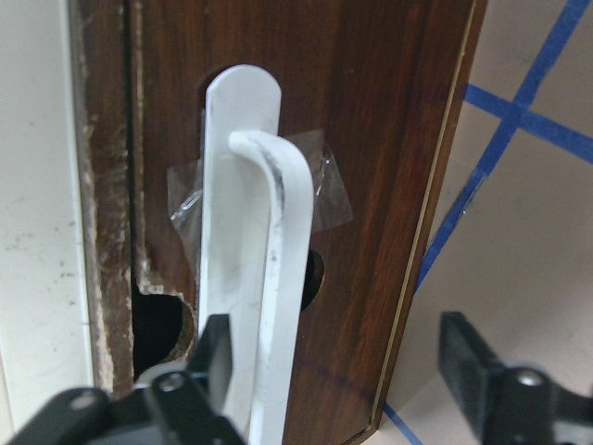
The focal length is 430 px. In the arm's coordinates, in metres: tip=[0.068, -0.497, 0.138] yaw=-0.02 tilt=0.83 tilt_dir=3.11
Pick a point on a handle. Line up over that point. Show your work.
Handle: pixel (269, 269)
Going straight down, the gripper lands at: (504, 254)
Error right in the picture ≈ -0.005 m
Error up in the picture ≈ 0.027 m (as if seen from straight overhead; perspective puts the point's pixel below the landing spot)
Picture right, in the arm's axes = (cos(yaw), sin(yaw)) = (cos(-0.02), sin(-0.02)) = (1.000, -0.020)
Picture up, in the arm's axes = (-sin(yaw), cos(yaw)) = (0.020, 1.000)
Move = error right × picture right + error up × picture up = -0.005 × (1.000, -0.020) + 0.027 × (0.020, 1.000) = (-0.004, 0.027) m
Goal = tip + move = (0.068, -0.497) + (-0.004, 0.027) = (0.064, -0.470) m
Distance to move = √((-0.004)² + 0.027²) = 0.027 m
Lined up before moving (within 0.02 m)? 0.027 ≥ 0.02, so no
